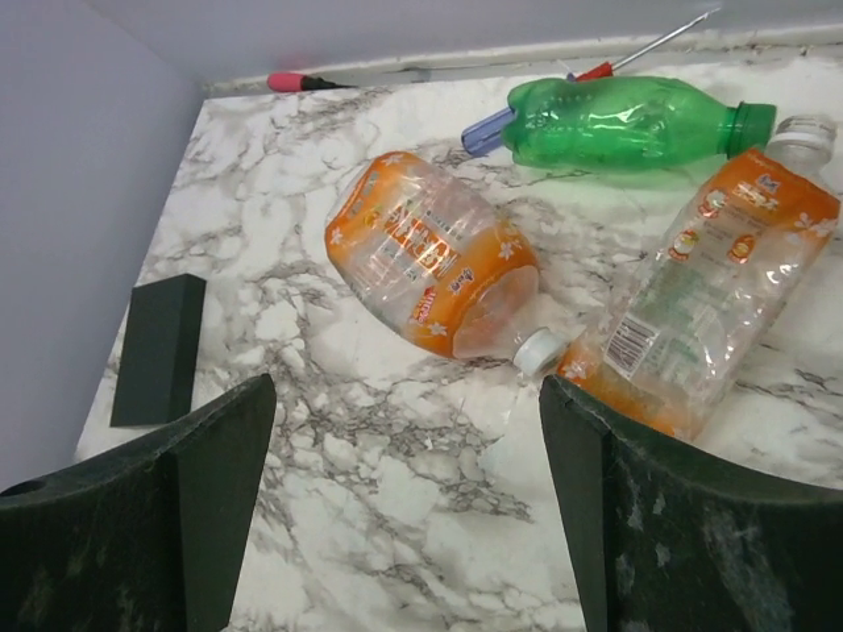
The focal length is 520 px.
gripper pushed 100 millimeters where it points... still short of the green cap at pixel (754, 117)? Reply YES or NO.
YES
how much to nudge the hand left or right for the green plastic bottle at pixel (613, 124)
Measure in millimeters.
124 millimeters right to line up with the green plastic bottle at pixel (613, 124).
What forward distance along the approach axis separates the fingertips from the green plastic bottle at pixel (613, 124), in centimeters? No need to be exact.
About 22 centimeters.
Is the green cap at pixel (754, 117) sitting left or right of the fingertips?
Pretty sure it's right.
